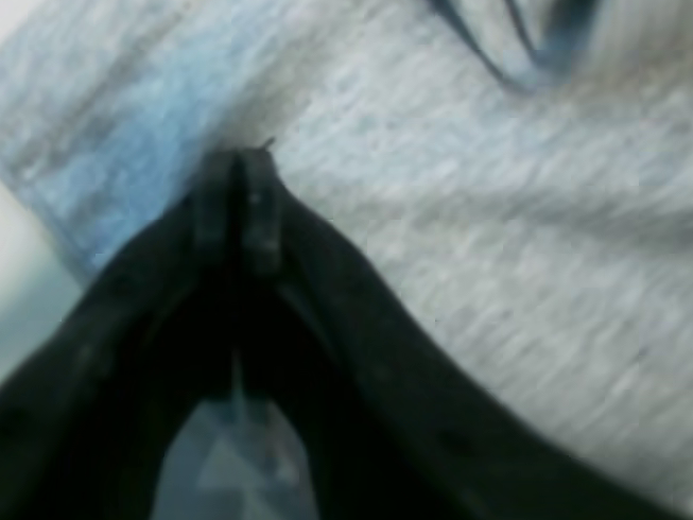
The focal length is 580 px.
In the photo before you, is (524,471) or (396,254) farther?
(396,254)

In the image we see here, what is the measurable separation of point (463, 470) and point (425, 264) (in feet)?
0.241

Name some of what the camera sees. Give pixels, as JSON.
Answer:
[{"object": "sleeve hem", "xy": [106, 133]}]

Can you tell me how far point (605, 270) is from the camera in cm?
13.8

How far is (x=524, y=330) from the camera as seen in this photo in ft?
0.439

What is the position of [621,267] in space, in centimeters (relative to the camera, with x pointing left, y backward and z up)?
(-5.9, -13.9, -0.1)

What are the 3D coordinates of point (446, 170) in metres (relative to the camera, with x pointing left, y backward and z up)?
(-0.020, -0.129, 0.019)

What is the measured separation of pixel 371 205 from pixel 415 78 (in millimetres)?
30

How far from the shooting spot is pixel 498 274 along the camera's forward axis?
0.434 feet

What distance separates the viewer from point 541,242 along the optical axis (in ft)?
0.439

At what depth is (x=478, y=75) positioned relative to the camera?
0.430ft

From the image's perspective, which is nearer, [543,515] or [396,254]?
[543,515]

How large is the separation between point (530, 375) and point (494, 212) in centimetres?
3.6

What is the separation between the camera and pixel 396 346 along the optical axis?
0.242 feet

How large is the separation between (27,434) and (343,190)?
83 mm

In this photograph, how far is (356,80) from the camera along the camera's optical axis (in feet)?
0.418

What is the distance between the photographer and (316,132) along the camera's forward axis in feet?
0.415
